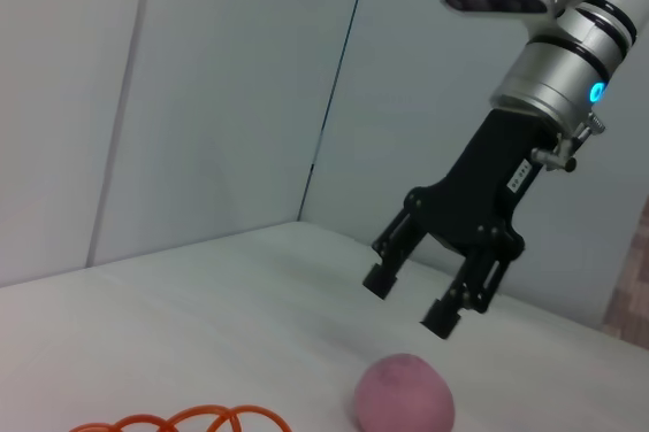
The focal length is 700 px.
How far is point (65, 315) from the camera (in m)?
0.513
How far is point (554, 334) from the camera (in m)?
0.747
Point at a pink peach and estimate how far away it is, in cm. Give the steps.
Location: (404, 395)
Opposite edges: (354, 392), (450, 392)
Size in the image = 450 - 354 = 96 px
Real size: about 6.0 cm
Depth = focal length * real size / size in the image = 700 * 6.0 / 96 = 43.8 cm
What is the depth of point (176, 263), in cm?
67.5
